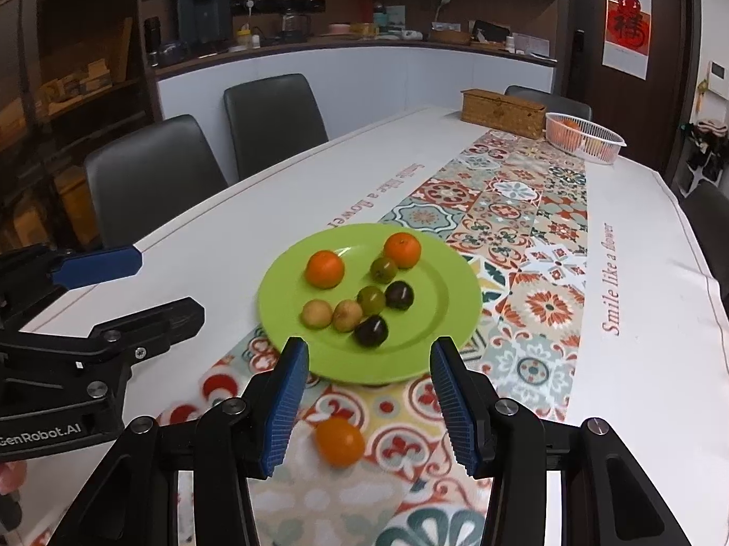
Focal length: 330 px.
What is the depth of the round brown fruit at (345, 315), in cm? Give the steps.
True size ≈ 3.0 cm
Edge pixels: (335, 329), (356, 303)
Size in the image = √((356 - 335)² + (329 - 303)²) = 33 px
Distance from the camera = focal length · true size / size in the image = 330 · 3.0 / 33 = 30.0 cm
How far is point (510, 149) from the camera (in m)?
0.729
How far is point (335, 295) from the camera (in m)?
0.329
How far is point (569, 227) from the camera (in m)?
0.440
